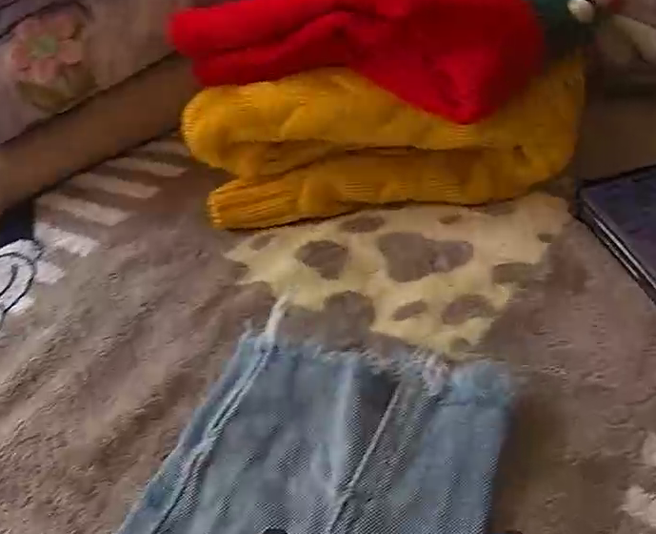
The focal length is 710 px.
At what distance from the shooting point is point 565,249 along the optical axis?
30.9 centimetres

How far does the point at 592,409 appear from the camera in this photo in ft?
0.80

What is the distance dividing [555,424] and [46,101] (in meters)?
0.31

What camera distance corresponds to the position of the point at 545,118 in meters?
0.31

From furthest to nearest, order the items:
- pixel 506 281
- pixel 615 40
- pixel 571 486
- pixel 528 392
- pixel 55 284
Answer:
1. pixel 615 40
2. pixel 55 284
3. pixel 506 281
4. pixel 528 392
5. pixel 571 486

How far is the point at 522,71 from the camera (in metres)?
0.28

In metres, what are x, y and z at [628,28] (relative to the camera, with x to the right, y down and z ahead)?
(0.176, -0.151, 0.387)

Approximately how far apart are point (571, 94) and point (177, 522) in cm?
25.0

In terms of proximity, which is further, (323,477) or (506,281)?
(506,281)

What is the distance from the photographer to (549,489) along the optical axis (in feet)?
0.73

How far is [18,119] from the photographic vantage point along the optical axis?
0.37 m

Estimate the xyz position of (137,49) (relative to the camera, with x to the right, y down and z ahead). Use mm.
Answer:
(-111, -129, 391)

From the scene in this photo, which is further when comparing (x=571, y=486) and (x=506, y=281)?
(x=506, y=281)

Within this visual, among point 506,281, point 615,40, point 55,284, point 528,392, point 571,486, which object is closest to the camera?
point 571,486

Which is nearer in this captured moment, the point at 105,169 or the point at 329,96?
the point at 329,96

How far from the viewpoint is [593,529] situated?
0.687 feet

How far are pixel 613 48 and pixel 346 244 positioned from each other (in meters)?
0.22

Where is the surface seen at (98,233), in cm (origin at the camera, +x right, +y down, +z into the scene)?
(-12.2, -2.1, 36.7)

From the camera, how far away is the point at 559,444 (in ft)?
0.77

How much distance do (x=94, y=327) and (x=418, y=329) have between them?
0.475 ft

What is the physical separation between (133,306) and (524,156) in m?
0.19

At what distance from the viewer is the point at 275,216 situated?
13.61 inches

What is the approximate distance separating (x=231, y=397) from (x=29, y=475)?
88 mm
